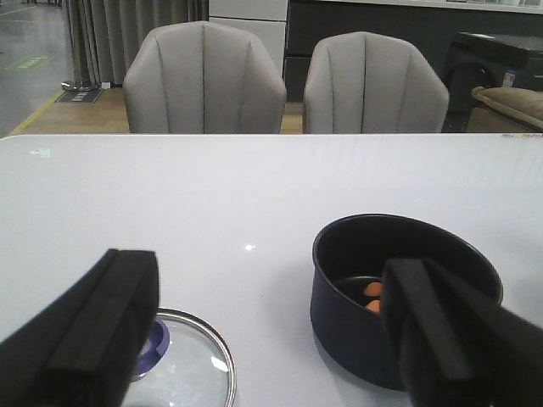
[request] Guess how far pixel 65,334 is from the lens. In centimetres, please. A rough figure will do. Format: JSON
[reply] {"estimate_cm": 7}
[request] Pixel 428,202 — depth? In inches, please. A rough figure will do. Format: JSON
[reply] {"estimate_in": 27}
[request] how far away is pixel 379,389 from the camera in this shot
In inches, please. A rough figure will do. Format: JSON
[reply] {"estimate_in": 14}
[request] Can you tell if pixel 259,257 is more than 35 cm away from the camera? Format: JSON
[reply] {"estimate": true}
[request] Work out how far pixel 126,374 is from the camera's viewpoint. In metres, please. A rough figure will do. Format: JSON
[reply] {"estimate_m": 0.08}
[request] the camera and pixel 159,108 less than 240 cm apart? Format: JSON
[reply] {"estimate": true}
